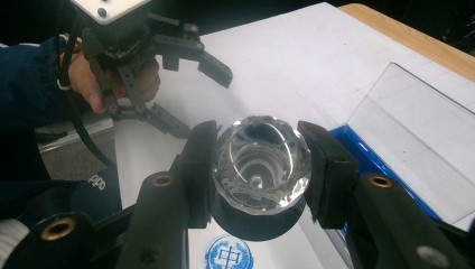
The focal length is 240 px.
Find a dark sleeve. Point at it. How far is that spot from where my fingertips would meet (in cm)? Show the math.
Where the fingertips would meet: at (256, 148), depth ≈ 11.2 cm
Dark sleeve: at (31, 104), depth ≈ 27.8 cm
Ahead = object depth - fingertip depth = 27.8 - 11.2 = 16.6 cm
Right of the fingertips ≈ -24.4 cm
Down from the fingertips ≈ -4.0 cm
Total distance = √(ahead² + right² + down²) = √(16.6² + (-24.4)² + (-4.0)²) = 29.8 cm
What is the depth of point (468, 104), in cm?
32.2
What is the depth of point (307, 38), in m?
0.456
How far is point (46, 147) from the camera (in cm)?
112.6
